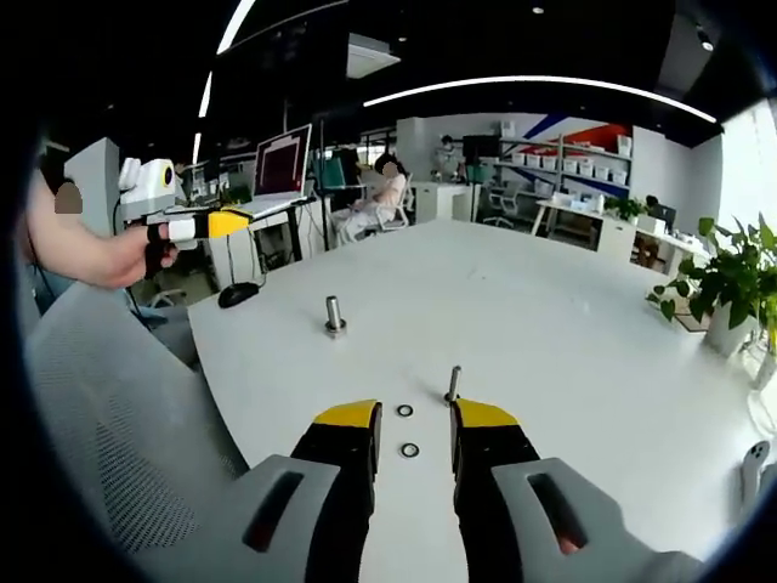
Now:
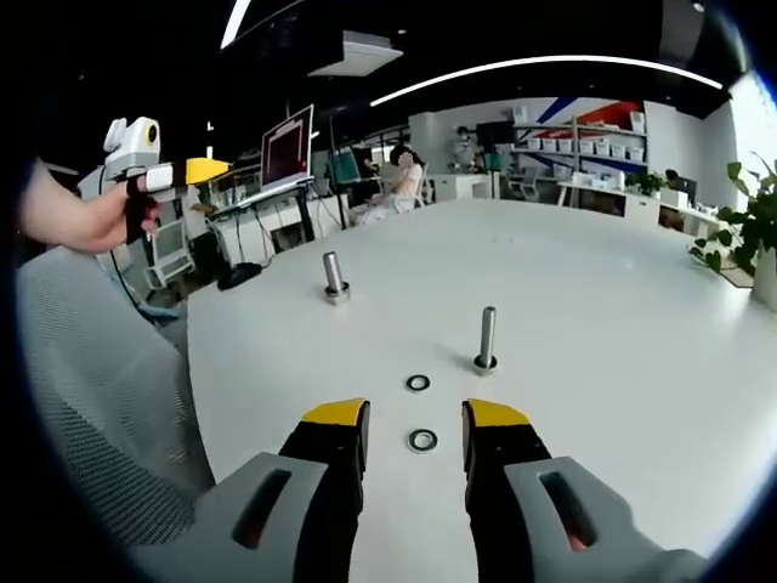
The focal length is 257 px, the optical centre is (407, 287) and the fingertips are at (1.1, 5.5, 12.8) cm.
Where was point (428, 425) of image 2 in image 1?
[413, 440]
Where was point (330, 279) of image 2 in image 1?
[331, 318]
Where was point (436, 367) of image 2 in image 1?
[417, 398]
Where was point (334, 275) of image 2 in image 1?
[334, 314]
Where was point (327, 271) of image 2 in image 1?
[328, 311]
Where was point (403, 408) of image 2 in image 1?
[394, 429]
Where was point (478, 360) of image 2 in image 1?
[447, 397]
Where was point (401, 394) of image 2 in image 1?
[392, 418]
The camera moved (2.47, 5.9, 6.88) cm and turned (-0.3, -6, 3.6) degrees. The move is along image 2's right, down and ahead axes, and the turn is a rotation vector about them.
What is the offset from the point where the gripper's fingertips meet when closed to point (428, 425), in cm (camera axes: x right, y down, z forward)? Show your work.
In image 1: (413, 440)
Lens distortion: significant, but it mostly cancels in the depth
With the camera's turn undone = (413, 440) rotated by (0.3, 6, -3.6) degrees = (450, 438)
Shift in x = 450 - 428 = 22 px
Pixels from centre = 450 - 407 = 43 px
Depth = (focal length · move right - pixels from centre · move ahead) / shift = (257 · 2.47 - 43 · 6.88) / 22 = (634.79 - 295.84) / 22 = 338.95 / 22 = 15.4 cm
Right of the camera ≈ 1.4 cm
Down from the camera ≈ 9.2 cm
Offset = (right, down, depth) - fingertips = (1.4, 9.2, 15.4) - (1.1, 5.5, 12.8) = (0.3, 3.7, 2.6) cm
If I closed now, would that point be between the fingertips? no
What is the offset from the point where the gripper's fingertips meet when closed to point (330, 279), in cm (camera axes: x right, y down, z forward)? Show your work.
In image 1: (331, 318)
Lens distortion: small
With the camera's turn undone = (331, 318) rotated by (0.3, 6, -3.6) degrees = (361, 320)
Shift in y = 320 - 279 = 41 px
Pixels from centre = 320 - 287 = 33 px
Depth = (focal length · move down - pixels from centre · move ahead) / shift = (257 · 5.9 - 33 · 6.88) / 41 = (1516.3 - 227.04) / 41 = 1289.26 / 41 = 31.4 cm
Right of the camera ≈ -9.7 cm
Down from the camera ≈ -0.9 cm
Offset = (right, down, depth) - fingertips = (-9.7, -0.9, 31.4) - (1.1, 5.5, 12.8) = (-10.8, -6.4, 18.6) cm
If I closed now, would that point be between the fingertips? no
